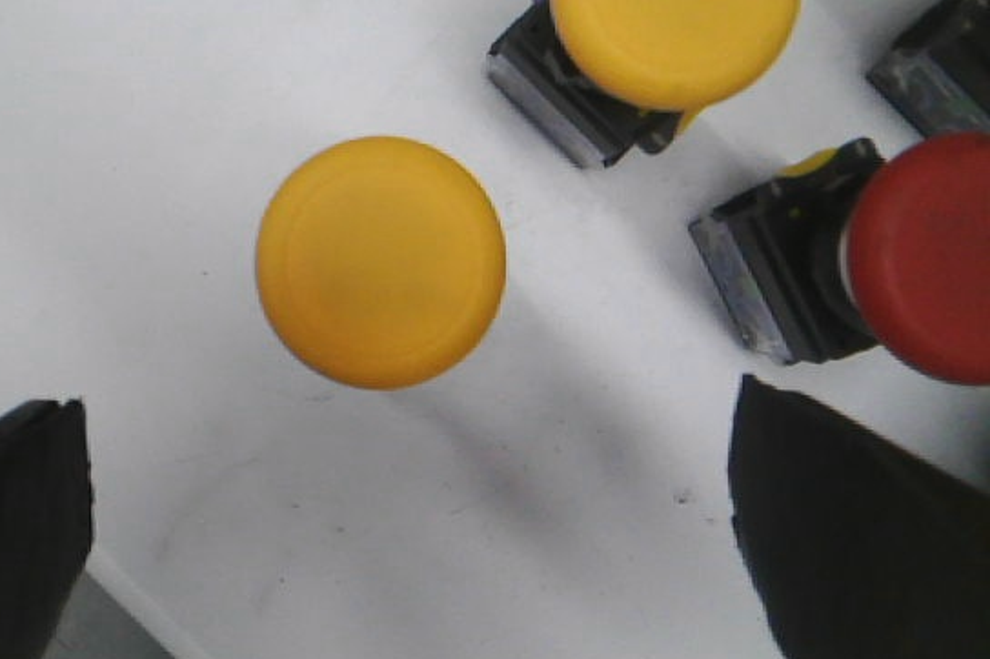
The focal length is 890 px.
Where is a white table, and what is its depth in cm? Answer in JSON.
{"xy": [153, 88], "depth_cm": 20.7}
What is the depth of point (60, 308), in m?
0.204
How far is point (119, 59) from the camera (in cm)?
20.7
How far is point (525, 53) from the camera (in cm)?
17.6
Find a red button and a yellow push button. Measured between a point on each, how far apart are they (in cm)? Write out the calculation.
Red button: pixel (918, 255), depth ≈ 13.5 cm
Yellow push button: pixel (379, 259), depth ≈ 13.5 cm
Difference across the image ≈ 8.1 cm
Depth difference = 13.5 − 13.5 = 0.0 cm
Distance = √(difference across the image² + depth difference²) = √(8.1² + 0.0²) = 8.1 cm
